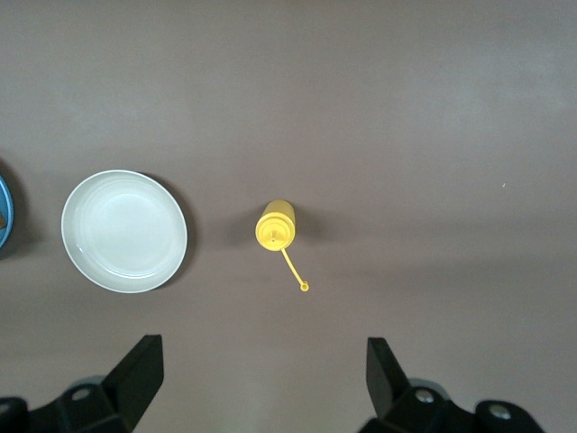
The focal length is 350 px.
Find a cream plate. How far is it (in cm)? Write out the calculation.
Location: (123, 221)
Opposite edges: (78, 186), (169, 277)
Span in pixels = sqrt((169 - 78)^2 + (277 - 186)^2) = 129 px
Real span: about 19.7 cm
Distance = focal length * real span / span in pixels = 350 * 19.7 / 129 = 53.4 cm
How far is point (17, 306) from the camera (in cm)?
59.5
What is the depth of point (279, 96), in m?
0.523
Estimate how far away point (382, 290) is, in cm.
57.7
